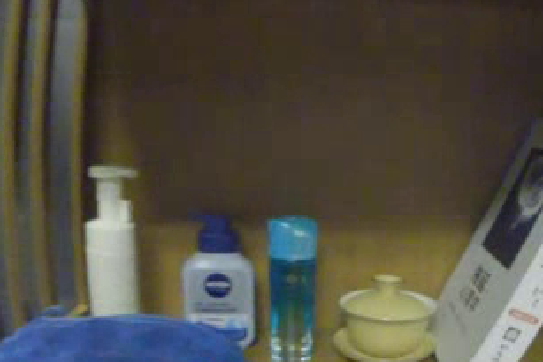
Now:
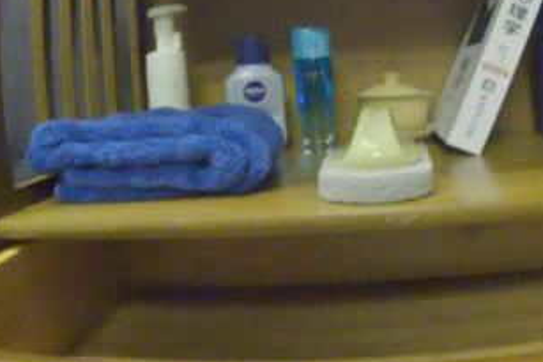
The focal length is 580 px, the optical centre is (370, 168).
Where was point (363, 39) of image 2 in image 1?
[355, 215]
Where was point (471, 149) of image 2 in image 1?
out of view
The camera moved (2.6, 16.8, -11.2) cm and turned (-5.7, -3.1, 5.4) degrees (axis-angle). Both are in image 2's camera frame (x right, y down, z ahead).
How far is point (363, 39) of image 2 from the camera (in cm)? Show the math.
Same point in image 1: (355, 215)
Lens distortion: too large to triangulate
Depth by eye: about 66.3 cm
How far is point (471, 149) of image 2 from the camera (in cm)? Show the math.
Same point in image 1: out of view, so can't triangulate
Depth by eye: about 51.1 cm
